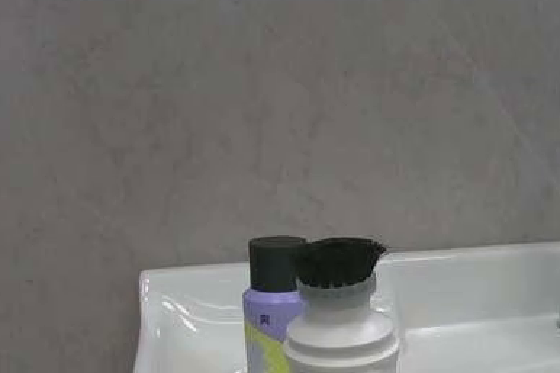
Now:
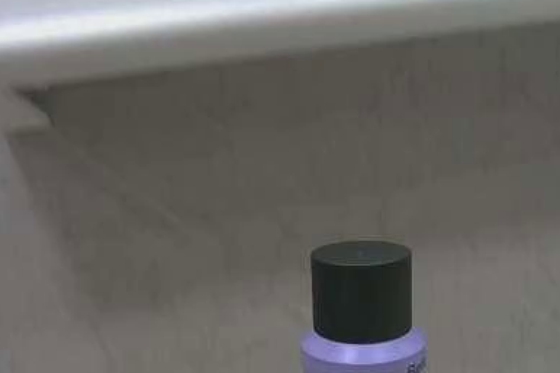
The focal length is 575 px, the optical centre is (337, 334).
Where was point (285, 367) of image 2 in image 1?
[210, 41]
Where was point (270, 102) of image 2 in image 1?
out of view
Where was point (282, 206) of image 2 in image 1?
out of view
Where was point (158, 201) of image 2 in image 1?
out of view
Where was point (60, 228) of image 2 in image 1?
out of view
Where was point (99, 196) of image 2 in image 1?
out of view
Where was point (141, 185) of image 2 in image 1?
out of view
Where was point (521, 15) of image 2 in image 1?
out of view
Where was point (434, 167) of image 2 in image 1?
out of view
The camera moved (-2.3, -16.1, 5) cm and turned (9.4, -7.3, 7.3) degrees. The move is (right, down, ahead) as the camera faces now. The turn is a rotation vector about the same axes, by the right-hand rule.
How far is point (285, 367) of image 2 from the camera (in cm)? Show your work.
Match in image 1: (210, 41)
Lens distortion: small
With the camera's turn undone = (210, 41) rotated by (-9.4, 7.3, -7.3) degrees = (263, 168)
Shift in y = 168 − 367 = -199 px
Pixels from centre = 168 − 334 = -166 px
Depth = (focal length × move down − pixels from centre × move ahead) / shift = (575 × (-16.1) − (-166) × 5) / (-199) = (-9257.5 − (-830)) / (-199) = -8427.5 / (-199) = 42.3 cm
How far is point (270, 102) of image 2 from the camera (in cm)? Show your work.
Match in image 1: out of view, so can't triangulate
Estimated depth ≈ 38.7 cm
